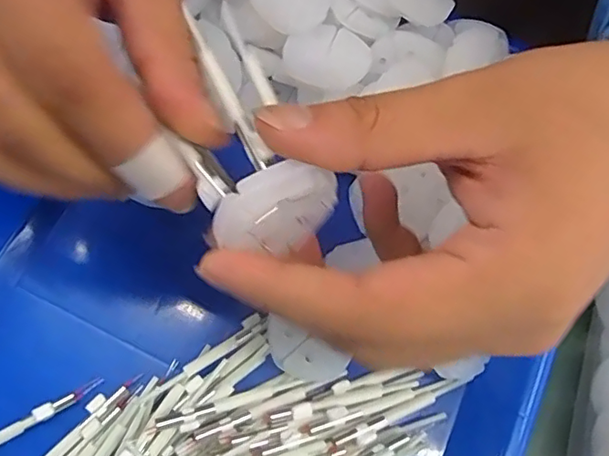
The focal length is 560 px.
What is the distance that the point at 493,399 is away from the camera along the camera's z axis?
0.759 feet

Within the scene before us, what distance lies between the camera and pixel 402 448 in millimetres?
219

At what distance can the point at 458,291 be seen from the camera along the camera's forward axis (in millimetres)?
135

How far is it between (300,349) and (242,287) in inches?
3.41

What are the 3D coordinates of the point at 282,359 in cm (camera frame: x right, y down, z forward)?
(-0.9, 5.4, 22.9)

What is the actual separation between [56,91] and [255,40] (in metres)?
0.137

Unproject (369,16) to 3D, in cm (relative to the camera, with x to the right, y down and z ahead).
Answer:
(2.9, -9.7, 25.7)

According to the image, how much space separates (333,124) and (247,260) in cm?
4.4

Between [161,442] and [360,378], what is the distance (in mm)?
85

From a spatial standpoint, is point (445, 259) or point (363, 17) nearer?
point (445, 259)

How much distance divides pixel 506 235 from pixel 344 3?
6.34 inches

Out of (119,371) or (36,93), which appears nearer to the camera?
(36,93)

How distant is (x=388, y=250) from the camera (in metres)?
0.207

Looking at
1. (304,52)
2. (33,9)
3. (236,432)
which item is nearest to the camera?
(33,9)

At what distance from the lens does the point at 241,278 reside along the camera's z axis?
0.152 m

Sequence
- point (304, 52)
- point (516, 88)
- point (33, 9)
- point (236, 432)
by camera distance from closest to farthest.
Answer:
point (33, 9)
point (516, 88)
point (236, 432)
point (304, 52)

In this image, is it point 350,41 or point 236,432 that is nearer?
point 236,432

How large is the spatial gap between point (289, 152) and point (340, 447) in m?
0.130

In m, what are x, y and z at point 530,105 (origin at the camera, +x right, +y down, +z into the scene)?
(0.059, -0.032, 0.150)

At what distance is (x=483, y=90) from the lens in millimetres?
150

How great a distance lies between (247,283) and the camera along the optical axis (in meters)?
0.151

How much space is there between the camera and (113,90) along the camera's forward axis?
0.459 feet

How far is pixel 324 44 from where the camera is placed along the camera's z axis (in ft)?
0.824
